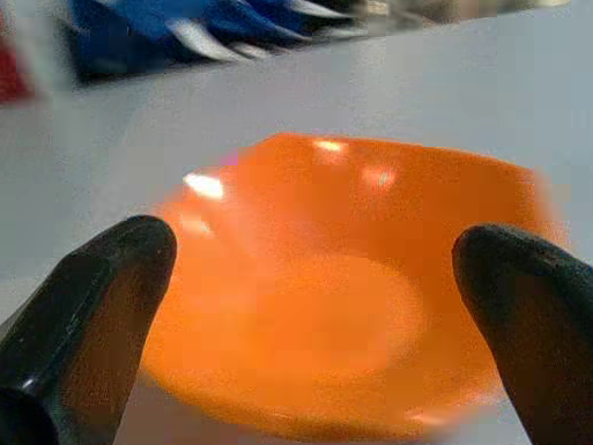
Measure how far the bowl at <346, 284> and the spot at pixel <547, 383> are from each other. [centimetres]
About 16.5 centimetres.
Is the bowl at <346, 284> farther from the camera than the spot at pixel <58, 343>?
Yes.
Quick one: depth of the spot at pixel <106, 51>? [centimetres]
About 76.5 centimetres.
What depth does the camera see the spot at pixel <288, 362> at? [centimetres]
About 20.5 centimetres.
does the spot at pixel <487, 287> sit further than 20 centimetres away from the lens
No.
